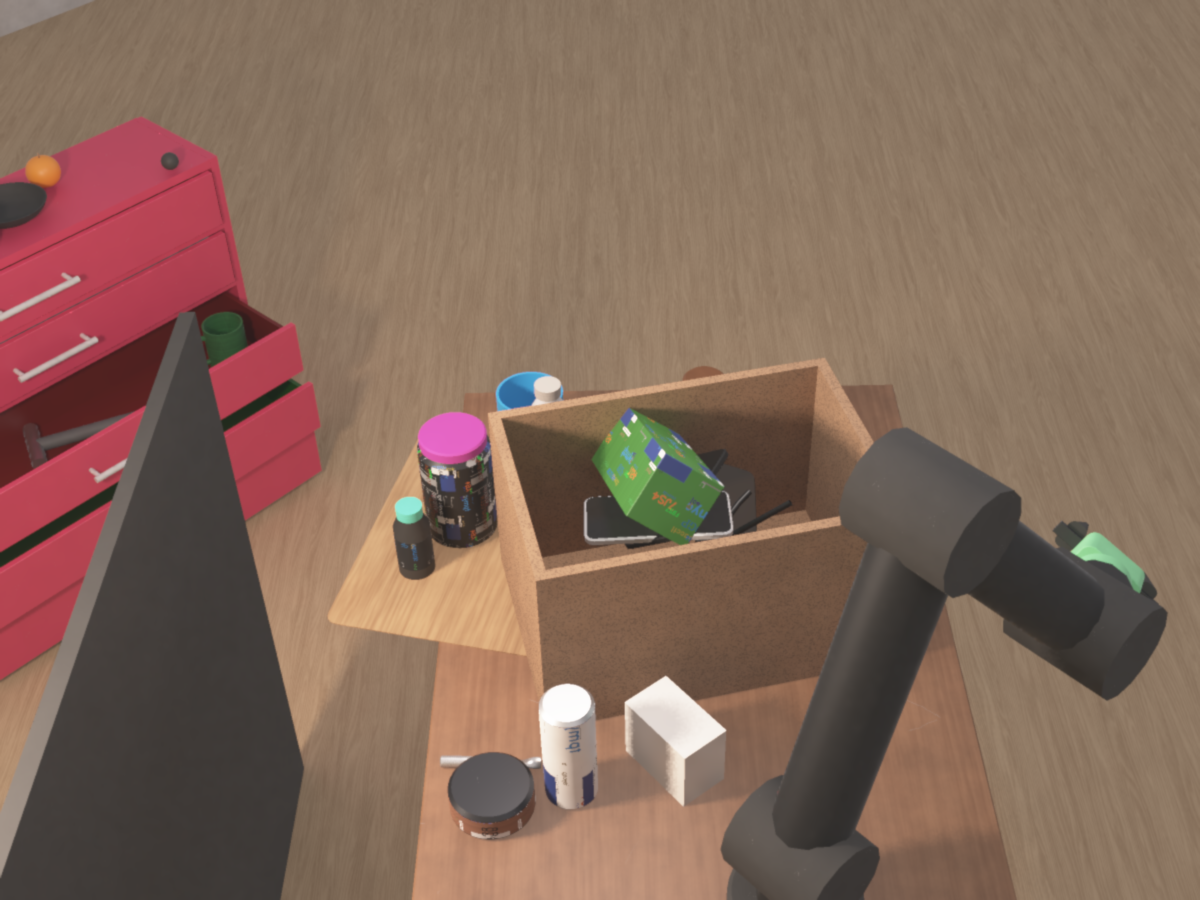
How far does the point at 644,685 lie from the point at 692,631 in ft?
0.278

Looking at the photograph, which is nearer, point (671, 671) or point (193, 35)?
point (671, 671)

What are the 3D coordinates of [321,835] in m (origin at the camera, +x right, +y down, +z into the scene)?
(-0.448, 0.619, 2.447)

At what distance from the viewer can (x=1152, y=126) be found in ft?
13.548

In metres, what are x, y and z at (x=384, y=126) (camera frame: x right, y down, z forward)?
(-0.599, -0.899, 4.231)

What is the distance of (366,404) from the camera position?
129.51 inches

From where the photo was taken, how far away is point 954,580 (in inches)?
45.47

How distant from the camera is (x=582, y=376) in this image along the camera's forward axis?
334.7 centimetres

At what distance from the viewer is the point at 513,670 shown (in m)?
1.646

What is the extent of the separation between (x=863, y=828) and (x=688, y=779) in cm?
17.7

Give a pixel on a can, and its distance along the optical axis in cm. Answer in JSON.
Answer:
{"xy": [491, 795], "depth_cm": 147.9}

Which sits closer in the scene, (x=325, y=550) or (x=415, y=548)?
(x=415, y=548)

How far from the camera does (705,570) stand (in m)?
1.483

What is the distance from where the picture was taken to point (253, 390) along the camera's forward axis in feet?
9.353

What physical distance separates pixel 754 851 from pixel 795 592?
30.0cm

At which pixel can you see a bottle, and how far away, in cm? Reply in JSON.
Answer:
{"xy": [413, 540], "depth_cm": 171.2}

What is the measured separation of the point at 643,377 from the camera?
333.9 cm

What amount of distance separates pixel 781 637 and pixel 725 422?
0.864ft
